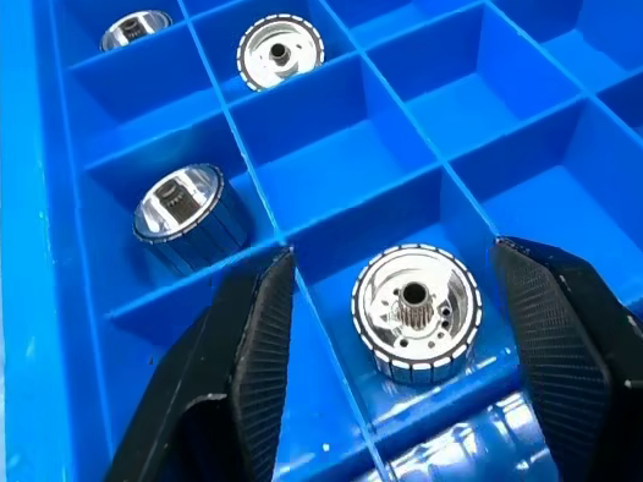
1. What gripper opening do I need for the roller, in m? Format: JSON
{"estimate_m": 0.035}
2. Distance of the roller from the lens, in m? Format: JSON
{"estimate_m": 0.131}
